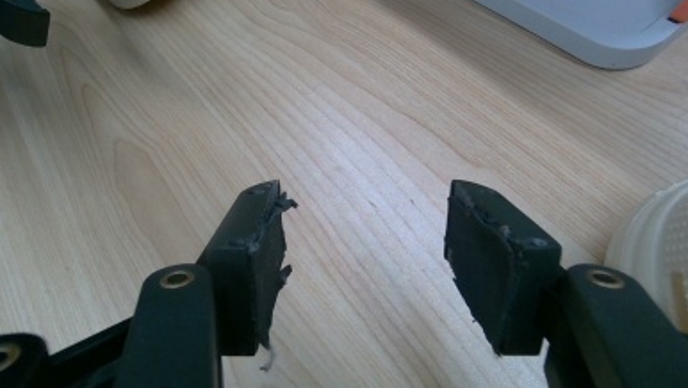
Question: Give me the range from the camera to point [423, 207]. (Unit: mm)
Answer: 171 mm

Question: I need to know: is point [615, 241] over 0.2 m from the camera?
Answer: no

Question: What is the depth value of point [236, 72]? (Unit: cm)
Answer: 22.5 cm

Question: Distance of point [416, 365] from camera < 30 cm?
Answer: yes

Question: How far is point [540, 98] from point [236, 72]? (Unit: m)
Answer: 0.164 m

